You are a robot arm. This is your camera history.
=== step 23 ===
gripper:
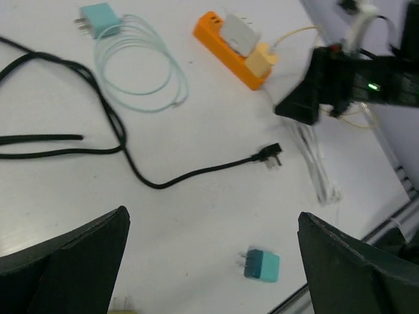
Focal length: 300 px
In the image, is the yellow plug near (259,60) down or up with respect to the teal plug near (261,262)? Up
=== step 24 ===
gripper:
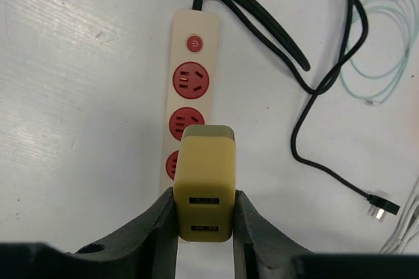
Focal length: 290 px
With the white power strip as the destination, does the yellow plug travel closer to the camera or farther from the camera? Farther
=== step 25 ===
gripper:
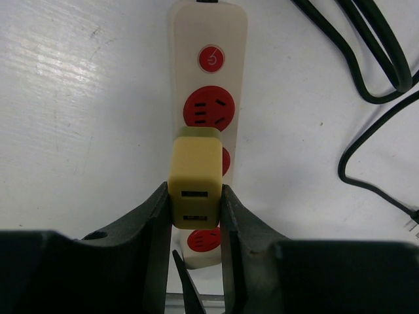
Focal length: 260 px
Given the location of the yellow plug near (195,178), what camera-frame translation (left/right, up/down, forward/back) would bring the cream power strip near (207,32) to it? 0.6 centimetres left / 8.5 centimetres down / 2.5 centimetres back
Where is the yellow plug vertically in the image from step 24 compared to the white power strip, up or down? Down
